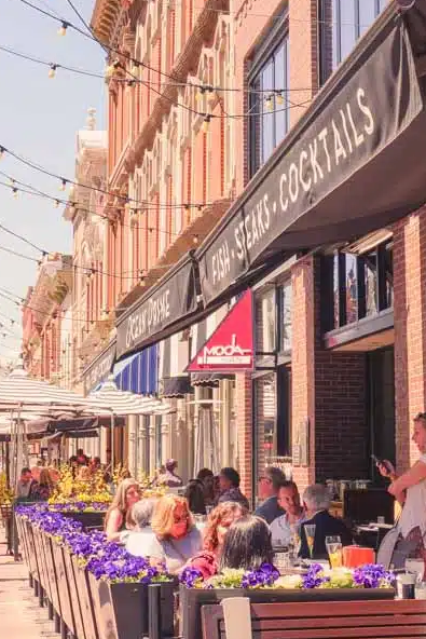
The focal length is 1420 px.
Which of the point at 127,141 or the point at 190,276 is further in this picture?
the point at 127,141

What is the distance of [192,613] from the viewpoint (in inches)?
255

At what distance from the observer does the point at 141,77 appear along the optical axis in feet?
119

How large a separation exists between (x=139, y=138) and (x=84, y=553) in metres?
28.7

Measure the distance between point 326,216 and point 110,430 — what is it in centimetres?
3449

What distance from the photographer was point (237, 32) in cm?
2404

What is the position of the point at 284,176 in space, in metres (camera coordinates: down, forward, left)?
(-0.75, 7.48, -0.37)

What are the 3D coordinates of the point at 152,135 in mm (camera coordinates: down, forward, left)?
(-4658, 35807, 1530)

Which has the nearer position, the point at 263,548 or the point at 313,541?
the point at 263,548

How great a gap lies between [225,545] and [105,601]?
106 centimetres

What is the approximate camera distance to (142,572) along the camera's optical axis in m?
7.22

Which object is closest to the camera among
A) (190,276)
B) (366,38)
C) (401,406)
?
(366,38)

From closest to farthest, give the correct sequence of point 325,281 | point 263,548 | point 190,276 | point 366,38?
point 366,38 < point 263,548 < point 190,276 < point 325,281

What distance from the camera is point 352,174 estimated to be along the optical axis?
20.7 feet

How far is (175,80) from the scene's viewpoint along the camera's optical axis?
3027cm

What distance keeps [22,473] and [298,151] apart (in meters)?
22.4

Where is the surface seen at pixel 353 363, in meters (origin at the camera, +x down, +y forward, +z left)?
(0.56, 18.25, -1.79)

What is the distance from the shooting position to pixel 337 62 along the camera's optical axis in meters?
17.8

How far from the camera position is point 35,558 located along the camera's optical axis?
15.1 m

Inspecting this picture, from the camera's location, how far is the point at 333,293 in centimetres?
1810

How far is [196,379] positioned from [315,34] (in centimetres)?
915

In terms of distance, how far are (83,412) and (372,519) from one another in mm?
8654

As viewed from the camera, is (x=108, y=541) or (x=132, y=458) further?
(x=132, y=458)
